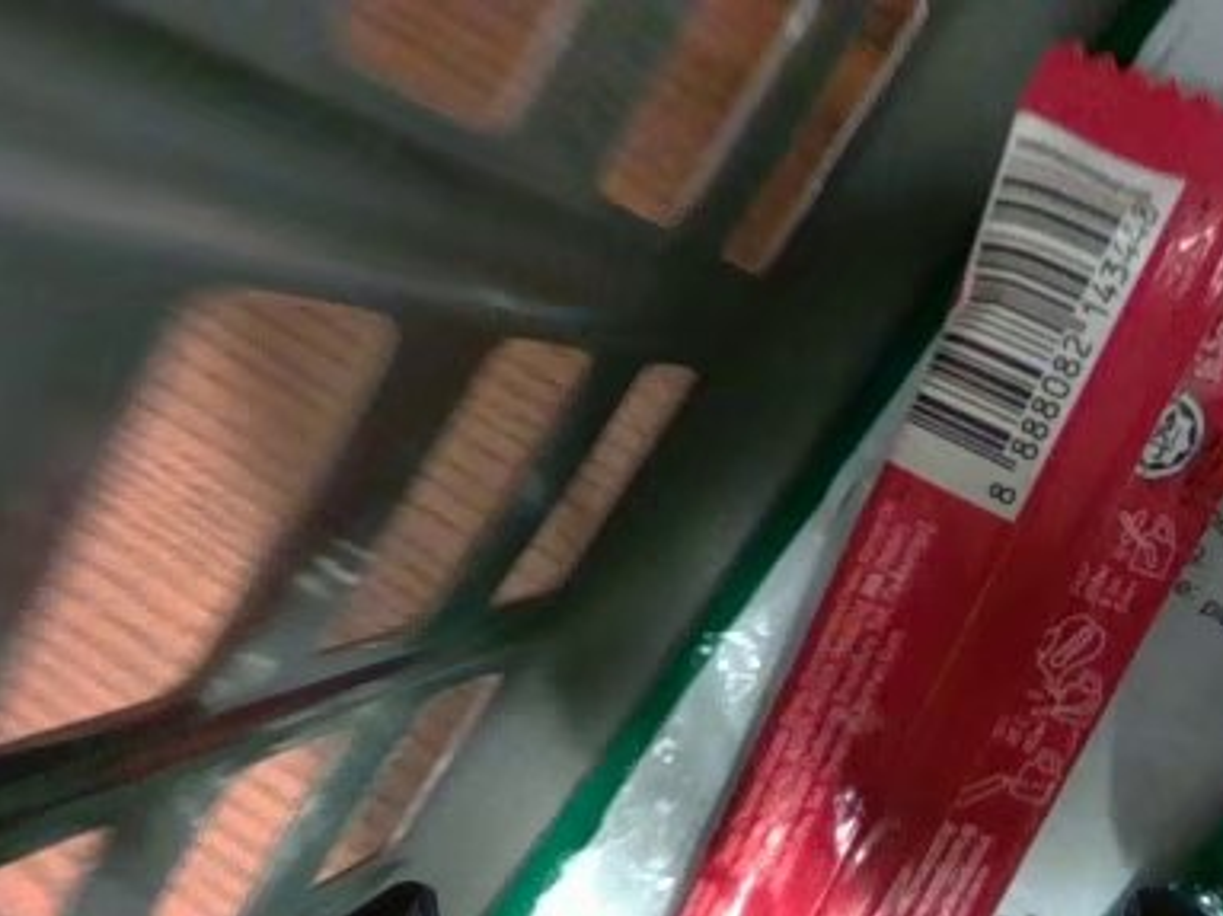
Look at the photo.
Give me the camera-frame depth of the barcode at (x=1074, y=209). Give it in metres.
Approximately 0.088 m.
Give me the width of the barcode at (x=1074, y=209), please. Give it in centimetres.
The barcode at (x=1074, y=209): about 1.2 cm.
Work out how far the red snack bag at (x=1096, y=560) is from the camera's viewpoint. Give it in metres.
Maybe 0.092 m.
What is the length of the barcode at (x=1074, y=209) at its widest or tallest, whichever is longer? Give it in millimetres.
I'd put the barcode at (x=1074, y=209) at 31 mm.
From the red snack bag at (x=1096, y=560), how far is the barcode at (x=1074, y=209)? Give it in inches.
It's about 1.2 in.
